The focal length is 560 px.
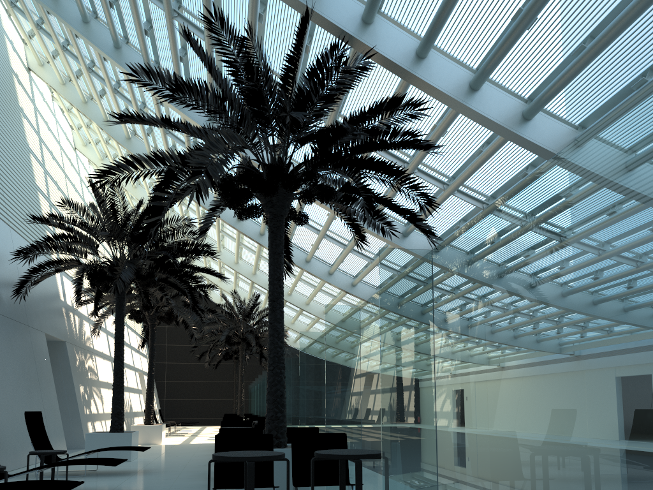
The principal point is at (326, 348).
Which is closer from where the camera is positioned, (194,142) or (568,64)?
(568,64)

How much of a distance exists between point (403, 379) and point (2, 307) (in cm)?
1062

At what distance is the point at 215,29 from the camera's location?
24.3 feet

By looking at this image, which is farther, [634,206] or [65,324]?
[65,324]

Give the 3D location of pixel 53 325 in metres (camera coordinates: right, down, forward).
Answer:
(-7.74, -0.65, 15.75)

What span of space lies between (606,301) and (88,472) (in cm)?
1004

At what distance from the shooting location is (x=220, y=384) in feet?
124

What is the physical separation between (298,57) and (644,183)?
21.9 ft

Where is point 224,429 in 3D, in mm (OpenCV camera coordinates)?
(-1662, 1307, 9029)

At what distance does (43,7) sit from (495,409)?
56.0ft

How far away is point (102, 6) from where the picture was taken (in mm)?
12431

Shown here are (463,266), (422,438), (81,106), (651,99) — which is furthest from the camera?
(81,106)

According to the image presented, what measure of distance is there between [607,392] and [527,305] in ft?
2.96

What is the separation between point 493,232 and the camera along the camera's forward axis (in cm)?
395

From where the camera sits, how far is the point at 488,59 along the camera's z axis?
26.1 feet

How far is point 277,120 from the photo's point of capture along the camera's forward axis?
7.71m

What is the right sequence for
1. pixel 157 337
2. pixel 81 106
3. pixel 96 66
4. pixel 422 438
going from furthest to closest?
pixel 157 337 > pixel 81 106 > pixel 96 66 > pixel 422 438

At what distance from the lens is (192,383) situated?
123 feet

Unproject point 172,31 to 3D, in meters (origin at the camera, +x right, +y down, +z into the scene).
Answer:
(-3.20, -6.58, 11.56)

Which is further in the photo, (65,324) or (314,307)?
(314,307)

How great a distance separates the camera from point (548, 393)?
3251mm

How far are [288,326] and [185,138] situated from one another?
55.8 feet

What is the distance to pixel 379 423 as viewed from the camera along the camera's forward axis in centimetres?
685
